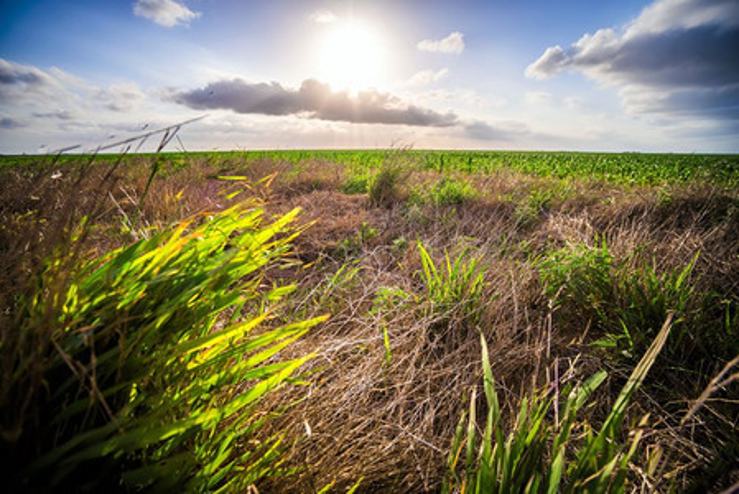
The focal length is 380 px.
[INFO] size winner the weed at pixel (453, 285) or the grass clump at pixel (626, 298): the grass clump
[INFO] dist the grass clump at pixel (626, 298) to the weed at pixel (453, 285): 0.79 m
